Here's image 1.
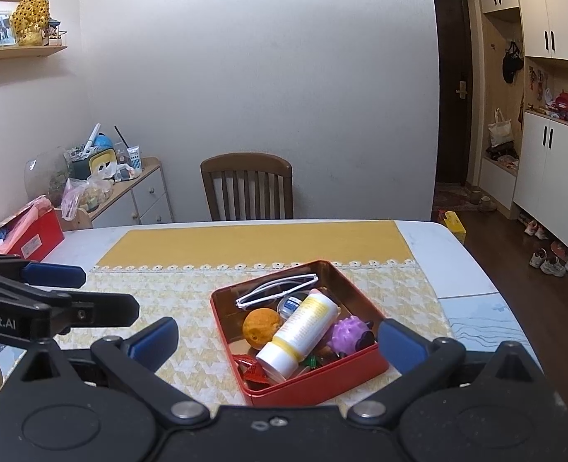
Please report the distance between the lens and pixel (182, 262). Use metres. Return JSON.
{"value_m": 0.590}
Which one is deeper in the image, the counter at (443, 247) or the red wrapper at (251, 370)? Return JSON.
{"value": "counter"}
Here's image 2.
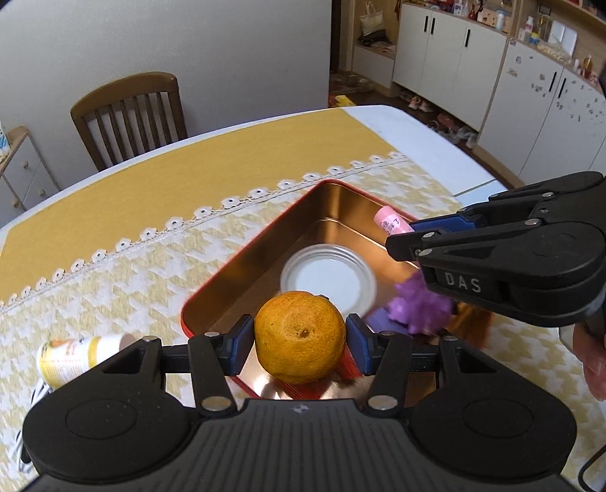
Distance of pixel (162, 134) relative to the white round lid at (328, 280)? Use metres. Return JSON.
{"value_m": 0.931}
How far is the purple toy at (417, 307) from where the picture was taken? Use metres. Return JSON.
{"value_m": 0.192}
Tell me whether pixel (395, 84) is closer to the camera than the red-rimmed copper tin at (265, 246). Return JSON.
{"value": false}
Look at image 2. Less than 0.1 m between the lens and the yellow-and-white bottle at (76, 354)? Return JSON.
{"value": false}
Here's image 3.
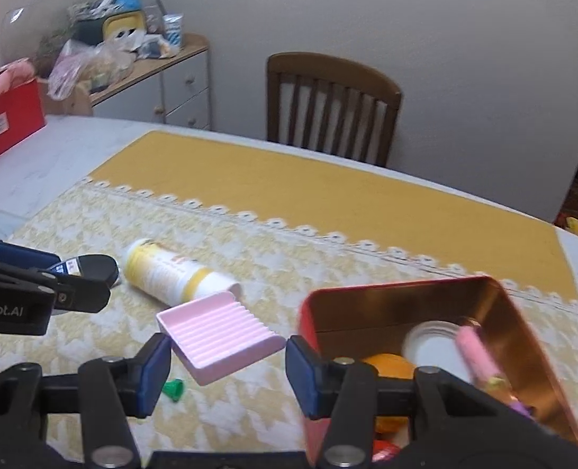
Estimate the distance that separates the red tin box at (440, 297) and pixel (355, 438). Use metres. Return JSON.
{"value_m": 0.275}
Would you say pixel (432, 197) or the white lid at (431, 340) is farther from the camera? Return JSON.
{"value": "pixel (432, 197)"}
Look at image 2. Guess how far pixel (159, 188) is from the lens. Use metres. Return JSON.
{"value_m": 0.338}
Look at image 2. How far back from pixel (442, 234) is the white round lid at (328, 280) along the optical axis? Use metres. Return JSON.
{"value_m": 0.089}
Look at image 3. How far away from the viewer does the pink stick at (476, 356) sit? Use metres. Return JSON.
{"value_m": 0.266}
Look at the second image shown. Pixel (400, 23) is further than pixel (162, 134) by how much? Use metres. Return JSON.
{"value_m": 0.776}
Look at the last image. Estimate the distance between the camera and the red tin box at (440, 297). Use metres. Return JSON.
{"value_m": 0.312}
